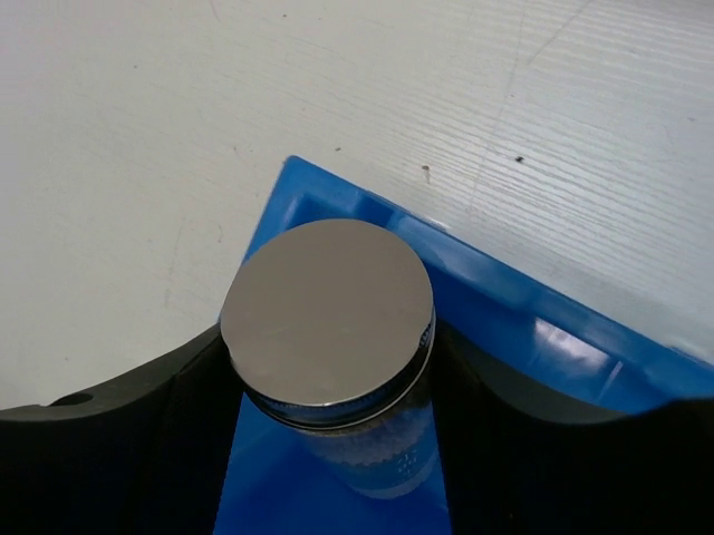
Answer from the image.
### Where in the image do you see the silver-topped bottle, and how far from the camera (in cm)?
(327, 307), 11.4 centimetres

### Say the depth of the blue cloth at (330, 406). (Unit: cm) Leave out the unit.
Not visible

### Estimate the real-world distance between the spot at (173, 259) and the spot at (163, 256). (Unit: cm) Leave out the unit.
0.9

